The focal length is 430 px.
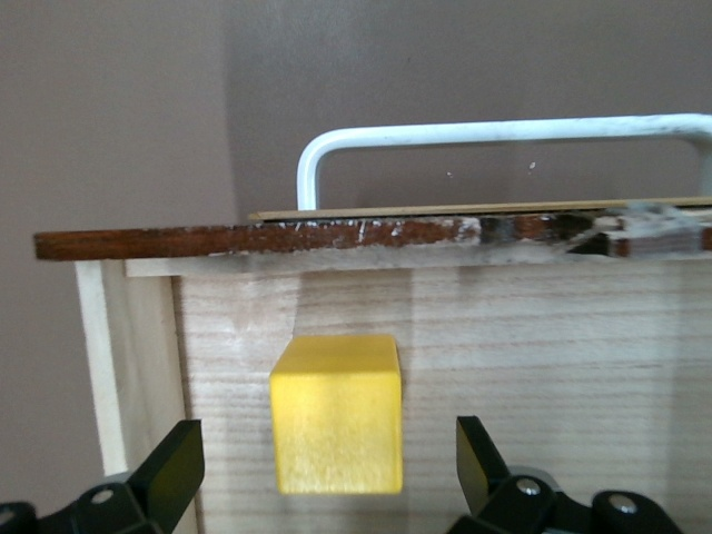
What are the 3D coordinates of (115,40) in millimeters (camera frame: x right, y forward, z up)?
(-155, 272, 146)

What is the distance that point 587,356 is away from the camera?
0.203m

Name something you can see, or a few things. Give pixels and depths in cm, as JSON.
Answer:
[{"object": "block", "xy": [337, 414], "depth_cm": 15.7}, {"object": "handle", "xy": [501, 131], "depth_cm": 15.7}]

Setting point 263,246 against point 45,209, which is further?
point 45,209

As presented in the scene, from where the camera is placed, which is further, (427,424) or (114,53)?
(114,53)

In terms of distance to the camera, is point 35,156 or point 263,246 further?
point 35,156

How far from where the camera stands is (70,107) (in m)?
0.283

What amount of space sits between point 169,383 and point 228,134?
0.166 m

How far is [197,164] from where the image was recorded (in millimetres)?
289

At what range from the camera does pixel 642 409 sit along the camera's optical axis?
0.209 m

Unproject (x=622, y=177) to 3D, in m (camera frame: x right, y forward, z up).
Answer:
(0.173, 0.281, 0.060)

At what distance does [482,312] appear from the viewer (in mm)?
199

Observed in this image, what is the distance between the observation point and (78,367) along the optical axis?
0.328 m

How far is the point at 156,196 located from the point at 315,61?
140 millimetres

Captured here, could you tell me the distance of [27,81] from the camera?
28.0 cm

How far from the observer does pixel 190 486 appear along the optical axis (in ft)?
0.452

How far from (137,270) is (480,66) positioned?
23.0 centimetres

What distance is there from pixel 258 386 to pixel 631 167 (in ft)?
0.878
